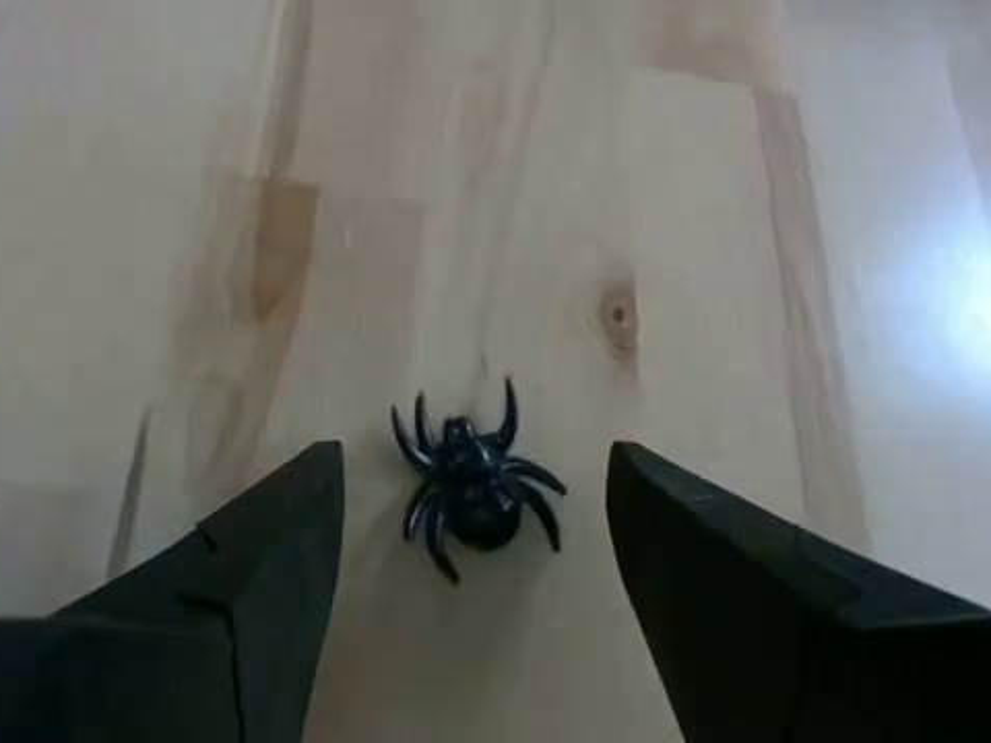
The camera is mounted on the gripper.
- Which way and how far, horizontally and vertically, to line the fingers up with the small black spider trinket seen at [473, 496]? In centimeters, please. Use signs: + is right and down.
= -0.2, 0.3
